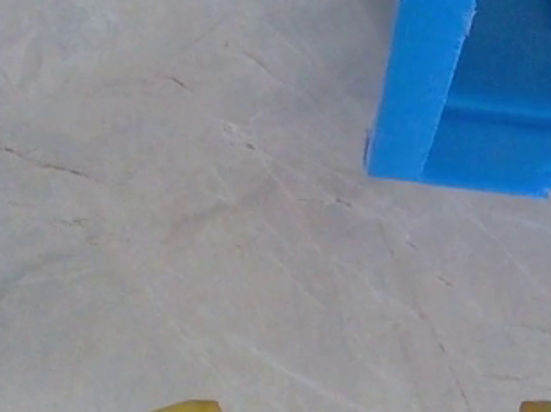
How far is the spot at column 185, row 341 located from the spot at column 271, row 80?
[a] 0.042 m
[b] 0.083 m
b
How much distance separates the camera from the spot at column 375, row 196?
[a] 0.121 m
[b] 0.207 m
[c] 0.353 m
b
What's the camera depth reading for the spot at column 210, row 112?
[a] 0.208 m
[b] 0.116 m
a
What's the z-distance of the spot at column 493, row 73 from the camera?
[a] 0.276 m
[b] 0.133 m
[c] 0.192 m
c
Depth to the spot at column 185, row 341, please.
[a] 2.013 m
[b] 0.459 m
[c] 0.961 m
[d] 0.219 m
d
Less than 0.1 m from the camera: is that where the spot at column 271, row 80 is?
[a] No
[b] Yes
a
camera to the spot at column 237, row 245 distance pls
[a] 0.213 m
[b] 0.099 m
a
